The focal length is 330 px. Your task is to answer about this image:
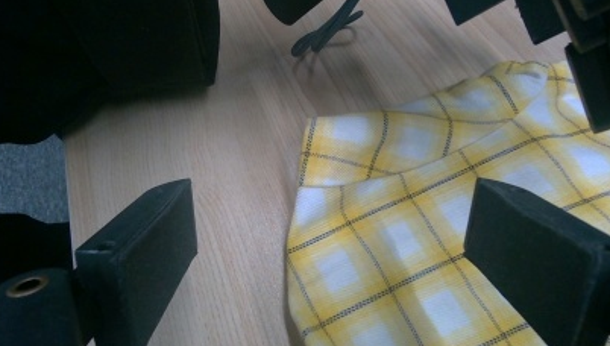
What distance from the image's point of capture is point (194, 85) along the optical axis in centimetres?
17.1

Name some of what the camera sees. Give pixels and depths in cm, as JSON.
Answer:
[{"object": "cloth", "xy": [436, 219], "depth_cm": 13.8}, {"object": "dark sleeve", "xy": [94, 52], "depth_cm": 13.2}]

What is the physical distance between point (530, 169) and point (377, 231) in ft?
0.226

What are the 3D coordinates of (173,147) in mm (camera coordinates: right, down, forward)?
(-61, -12, 153)

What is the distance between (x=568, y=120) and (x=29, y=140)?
24.9 centimetres

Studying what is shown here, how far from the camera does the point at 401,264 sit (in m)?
0.129

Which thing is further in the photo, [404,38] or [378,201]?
[404,38]

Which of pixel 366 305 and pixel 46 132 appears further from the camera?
pixel 46 132

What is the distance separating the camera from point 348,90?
0.179 m

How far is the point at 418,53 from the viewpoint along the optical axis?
197 mm

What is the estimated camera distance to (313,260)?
0.419 ft

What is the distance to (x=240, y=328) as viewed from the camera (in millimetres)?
119

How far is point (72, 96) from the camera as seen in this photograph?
14.7 centimetres

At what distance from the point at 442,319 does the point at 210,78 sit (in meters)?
0.142

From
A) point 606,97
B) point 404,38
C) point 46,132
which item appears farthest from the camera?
point 404,38

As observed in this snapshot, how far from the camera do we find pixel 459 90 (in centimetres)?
16.3

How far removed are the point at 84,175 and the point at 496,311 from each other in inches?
6.95

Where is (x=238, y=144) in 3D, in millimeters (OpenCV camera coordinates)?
(-31, -13, 156)
